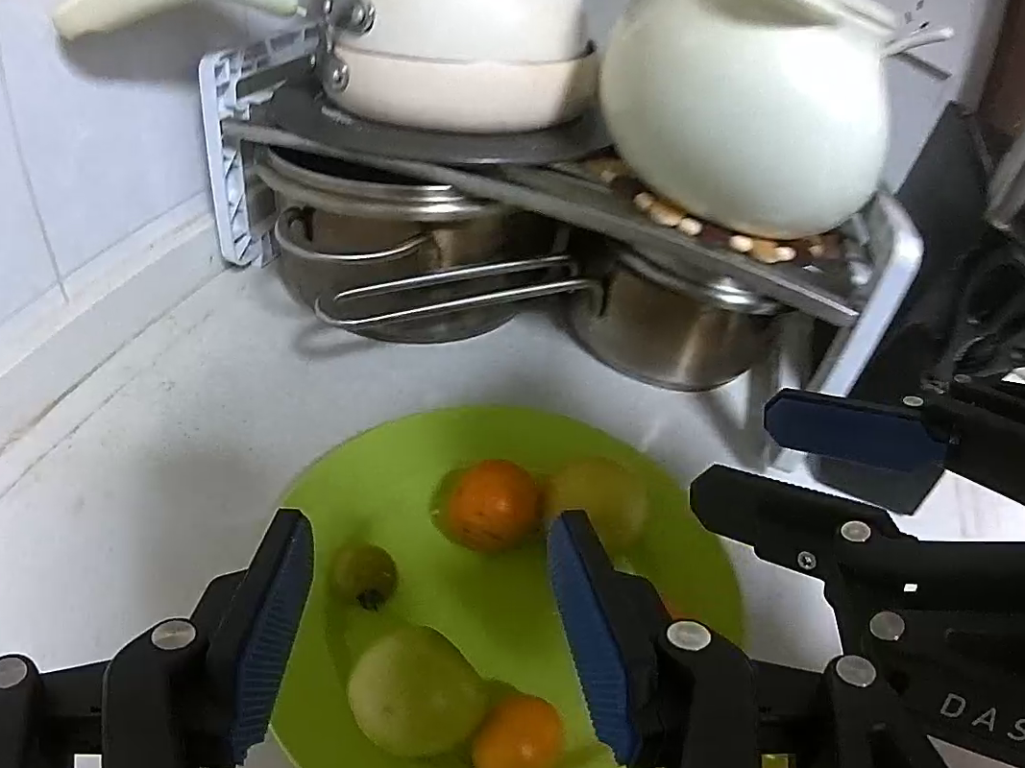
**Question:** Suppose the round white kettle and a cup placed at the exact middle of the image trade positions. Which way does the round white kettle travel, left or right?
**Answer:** left

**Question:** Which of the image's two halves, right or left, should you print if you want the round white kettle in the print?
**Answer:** right

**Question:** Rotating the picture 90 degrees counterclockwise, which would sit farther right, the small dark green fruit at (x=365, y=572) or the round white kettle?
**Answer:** the small dark green fruit

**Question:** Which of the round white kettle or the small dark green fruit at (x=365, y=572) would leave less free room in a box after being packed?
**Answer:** the round white kettle

